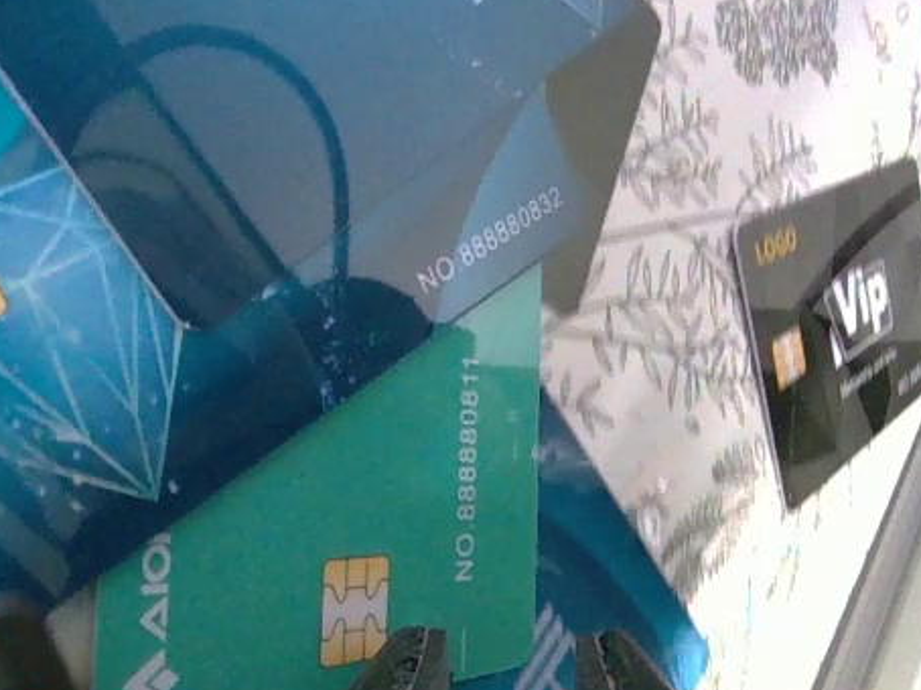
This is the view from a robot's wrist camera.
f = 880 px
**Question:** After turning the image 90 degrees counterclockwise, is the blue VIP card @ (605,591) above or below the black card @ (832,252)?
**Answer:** below

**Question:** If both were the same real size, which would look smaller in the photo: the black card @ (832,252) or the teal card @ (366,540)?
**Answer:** the black card

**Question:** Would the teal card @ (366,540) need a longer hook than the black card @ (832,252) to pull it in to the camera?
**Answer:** no

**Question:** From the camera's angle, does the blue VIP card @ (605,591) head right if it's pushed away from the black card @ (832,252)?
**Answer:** no

